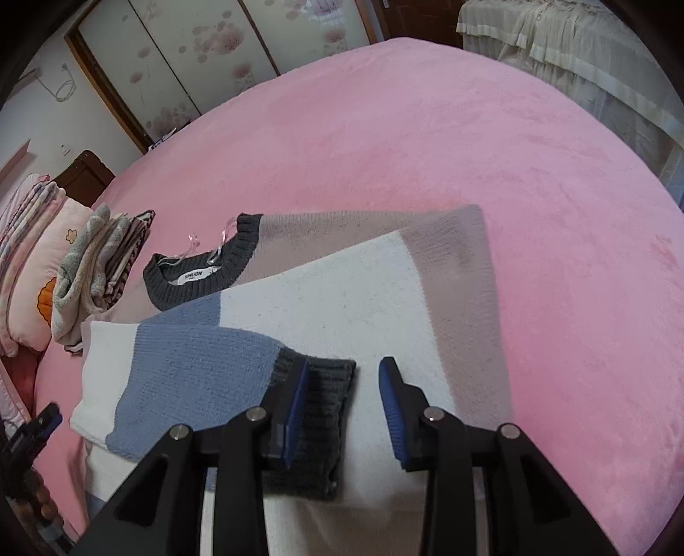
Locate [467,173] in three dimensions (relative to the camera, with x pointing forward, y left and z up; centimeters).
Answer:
(18.6, -10.5, 10.3)

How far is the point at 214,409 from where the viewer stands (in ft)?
0.450

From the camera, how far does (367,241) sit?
173 mm

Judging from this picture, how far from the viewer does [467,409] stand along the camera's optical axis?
103 millimetres

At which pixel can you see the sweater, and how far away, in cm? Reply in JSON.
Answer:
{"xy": [342, 298], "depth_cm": 15.9}

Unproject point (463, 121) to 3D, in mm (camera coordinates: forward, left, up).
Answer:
(229, -138, 202)

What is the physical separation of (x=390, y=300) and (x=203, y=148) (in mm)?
681

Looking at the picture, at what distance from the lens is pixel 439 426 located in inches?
2.80

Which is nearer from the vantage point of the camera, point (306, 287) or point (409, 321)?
point (409, 321)

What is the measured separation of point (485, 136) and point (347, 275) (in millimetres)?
215

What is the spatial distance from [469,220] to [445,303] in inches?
2.41

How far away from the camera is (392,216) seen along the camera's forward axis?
0.178m

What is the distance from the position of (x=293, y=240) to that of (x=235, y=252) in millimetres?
64

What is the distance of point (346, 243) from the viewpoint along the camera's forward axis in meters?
0.180

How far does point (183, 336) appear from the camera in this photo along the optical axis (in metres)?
0.176

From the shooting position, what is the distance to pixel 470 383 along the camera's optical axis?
0.109 m

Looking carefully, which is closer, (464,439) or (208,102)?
(464,439)

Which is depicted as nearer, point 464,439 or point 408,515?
point 464,439

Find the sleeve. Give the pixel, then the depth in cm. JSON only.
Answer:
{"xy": [204, 375], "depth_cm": 15.2}
